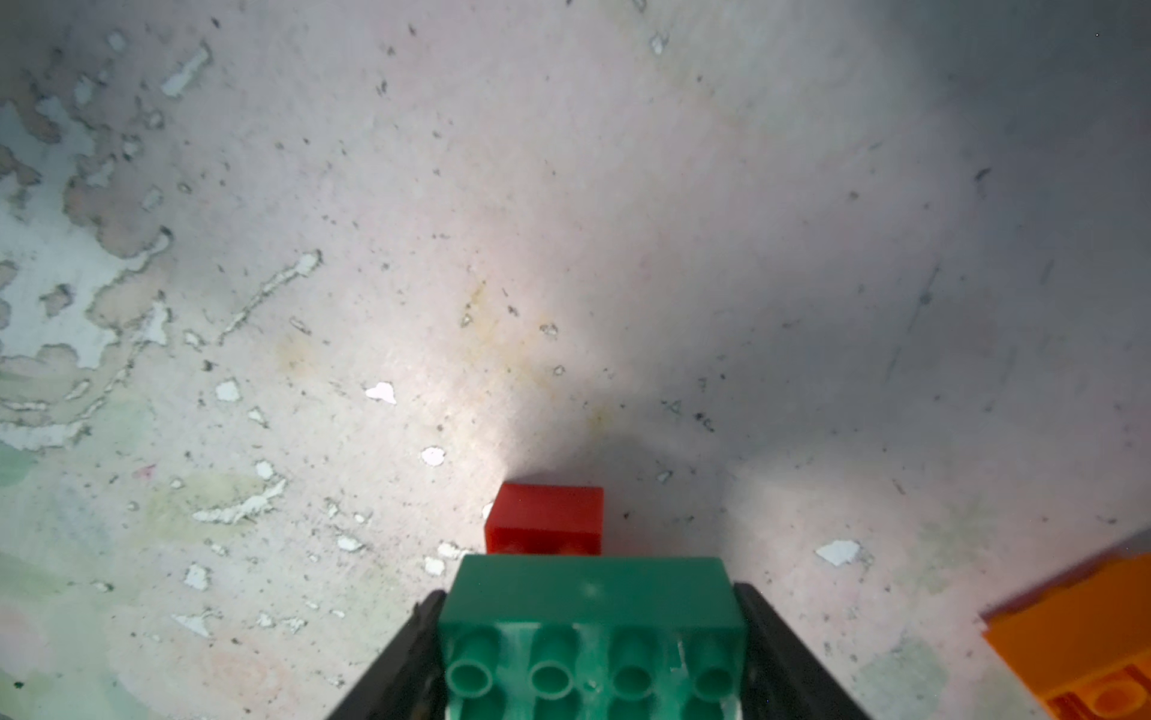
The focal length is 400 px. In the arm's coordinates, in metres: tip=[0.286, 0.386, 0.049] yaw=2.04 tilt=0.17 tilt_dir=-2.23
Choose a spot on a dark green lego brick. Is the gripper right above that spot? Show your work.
Dark green lego brick: at (592, 623)
Going straight down, the gripper lands at: (582, 601)
Gap right in the picture ≈ 0.003 m
Gap up in the picture ≈ 0.012 m (measured in the arm's xy plane; from this camera angle, the point appears below the landing spot)
Picture right, in the arm's axes = (cos(yaw), sin(yaw)) = (cos(2.04), sin(2.04)) = (-0.452, 0.892)
Picture up, in the arm's axes = (-sin(yaw), cos(yaw)) = (-0.892, -0.452)
Move = gap right × picture right + gap up × picture up = 0.003 × (-0.452, 0.892) + 0.012 × (-0.892, -0.452) = (-0.012, -0.003) m
Target = tip + move = (0.286, 0.386) + (-0.012, -0.003) = (0.274, 0.383) m
Length of the move = √((-0.012)² + (-0.003)²) = 0.012 m
Lined up (within 0.02 m)? 0.012 < 0.02, so yes
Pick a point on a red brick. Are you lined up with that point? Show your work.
Red brick: at (547, 518)
Going straight down, the gripper lands at: (582, 601)
Gap right in the picture ≈ -0.011 m
Gap up in the picture ≈ 0.007 m
Picture right, in the arm's axes = (cos(yaw), sin(yaw)) = (cos(2.04), sin(2.04)) = (-0.452, 0.892)
Picture up, in the arm's axes = (-sin(yaw), cos(yaw)) = (-0.892, -0.452)
Move = gap right × picture right + gap up × picture up = -0.011 × (-0.452, 0.892) + 0.007 × (-0.892, -0.452) = (-0.001, -0.013) m
Target = tip + move = (0.286, 0.386) + (-0.001, -0.013) = (0.285, 0.373) m
Length of the move = √((-0.001)² + (-0.013)²) = 0.013 m
Lined up (within 0.02 m)? 0.013 < 0.02, so yes
